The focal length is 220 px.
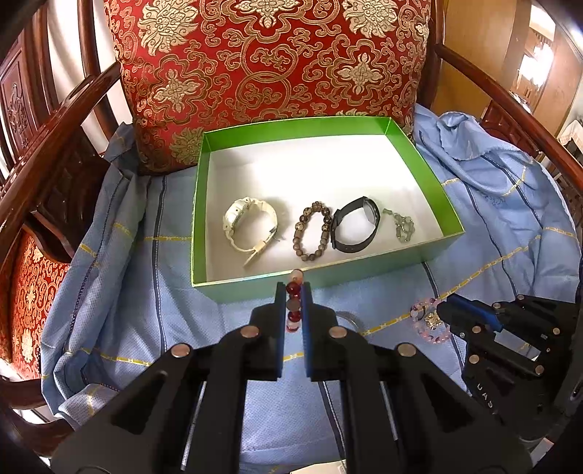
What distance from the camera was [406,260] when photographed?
219 mm

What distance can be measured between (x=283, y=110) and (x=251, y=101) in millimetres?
44

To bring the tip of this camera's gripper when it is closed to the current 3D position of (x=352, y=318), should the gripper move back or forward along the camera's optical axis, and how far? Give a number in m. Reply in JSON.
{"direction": "forward", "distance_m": 0.090}

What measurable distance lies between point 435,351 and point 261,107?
362 millimetres

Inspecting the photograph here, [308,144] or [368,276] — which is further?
[308,144]

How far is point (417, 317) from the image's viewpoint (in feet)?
0.711

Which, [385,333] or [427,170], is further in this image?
[427,170]

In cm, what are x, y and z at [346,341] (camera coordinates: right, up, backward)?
(2.0, -3.9, -7.2)

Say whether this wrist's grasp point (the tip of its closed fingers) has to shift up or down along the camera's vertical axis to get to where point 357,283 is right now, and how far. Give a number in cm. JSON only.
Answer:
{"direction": "down", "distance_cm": 2.4}

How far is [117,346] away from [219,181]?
264 millimetres

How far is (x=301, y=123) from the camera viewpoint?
0.279m

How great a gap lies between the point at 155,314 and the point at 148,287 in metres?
0.035

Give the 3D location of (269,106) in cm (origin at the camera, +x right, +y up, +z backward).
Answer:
(-2.7, 15.6, -24.7)

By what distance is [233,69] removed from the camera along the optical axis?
0.643 ft

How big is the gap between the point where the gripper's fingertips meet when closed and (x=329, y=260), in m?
0.130

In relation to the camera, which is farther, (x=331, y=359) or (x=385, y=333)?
(x=385, y=333)

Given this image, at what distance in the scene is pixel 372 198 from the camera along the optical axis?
0.295 m

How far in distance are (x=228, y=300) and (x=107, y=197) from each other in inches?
7.47

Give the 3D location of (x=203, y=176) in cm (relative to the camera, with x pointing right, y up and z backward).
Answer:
(-10.3, 6.5, -24.3)

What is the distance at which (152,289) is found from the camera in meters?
0.222

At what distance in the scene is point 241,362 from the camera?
0.202ft

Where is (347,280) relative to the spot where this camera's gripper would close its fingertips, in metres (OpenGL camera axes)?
(0.060, -0.017, -0.099)

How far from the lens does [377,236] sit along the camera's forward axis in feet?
0.876

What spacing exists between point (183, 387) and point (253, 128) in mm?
290

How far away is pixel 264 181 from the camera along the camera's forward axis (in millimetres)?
309

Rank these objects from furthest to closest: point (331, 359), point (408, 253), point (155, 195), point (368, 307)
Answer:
point (155, 195), point (368, 307), point (408, 253), point (331, 359)

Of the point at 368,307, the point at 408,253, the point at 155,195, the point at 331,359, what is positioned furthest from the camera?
the point at 155,195
